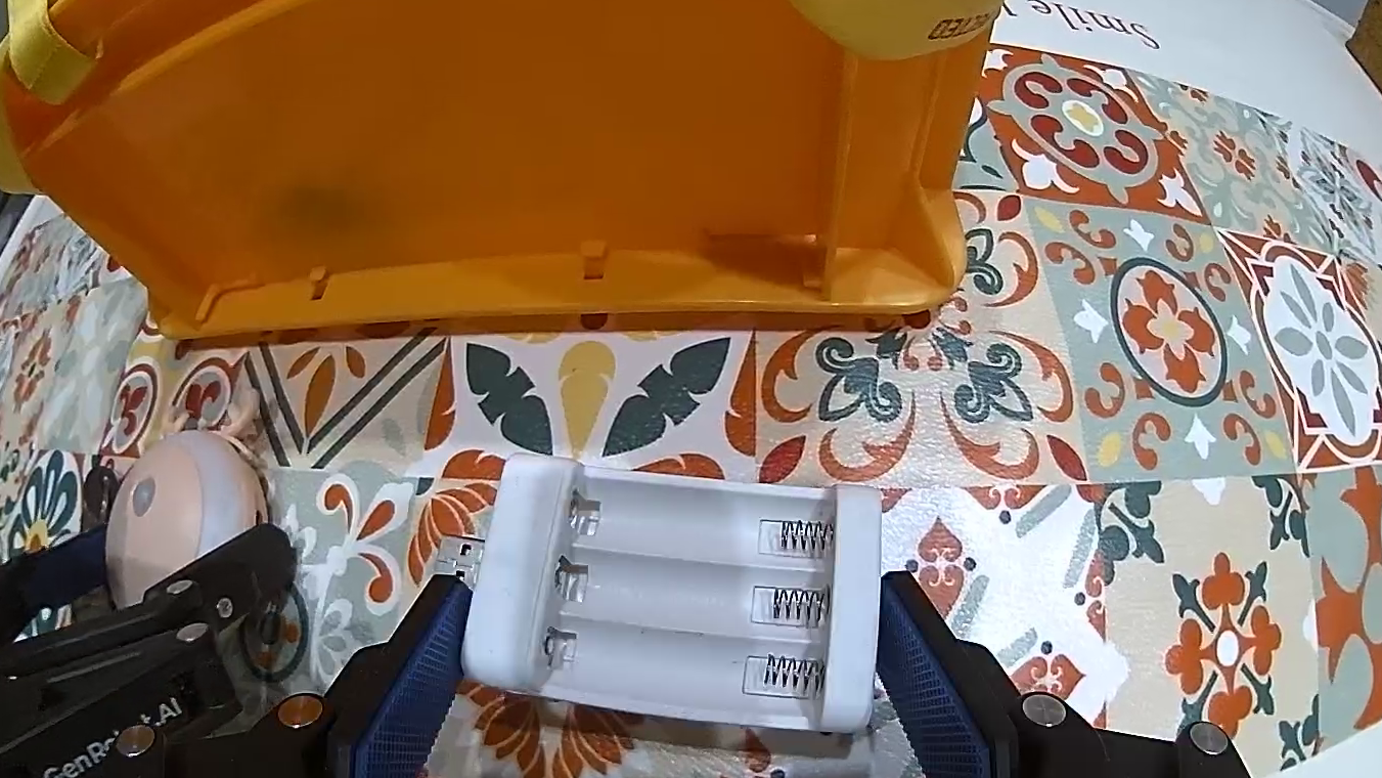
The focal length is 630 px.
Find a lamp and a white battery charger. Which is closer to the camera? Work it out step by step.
Lamp: at (186, 513), depth ≈ 13.8 cm
White battery charger: at (672, 595), depth ≈ 11.5 cm
Depths: 11.5 < 13.8
Closer: white battery charger
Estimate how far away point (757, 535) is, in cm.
11.8
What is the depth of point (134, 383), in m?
0.20
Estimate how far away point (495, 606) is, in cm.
10.7
